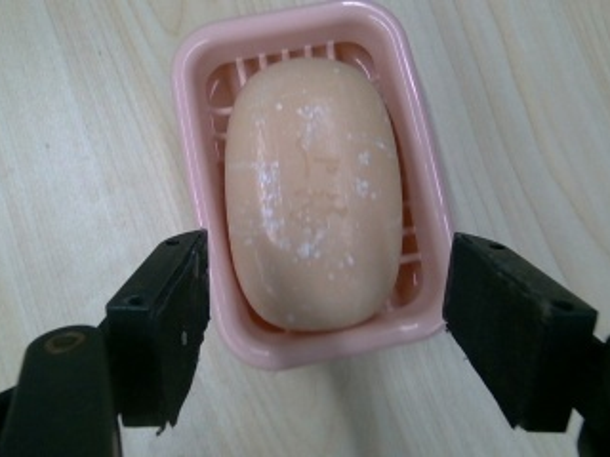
### How far is the spot at pixel (565, 292) from where the picture was taken?
Approx. 70 millimeters

### What's the camera depth reading for the spot at pixel (475, 311)?
Approx. 85 millimeters

### which is nearer, the spot at pixel (330, 298) or the spot at pixel (565, 309)
The spot at pixel (565, 309)

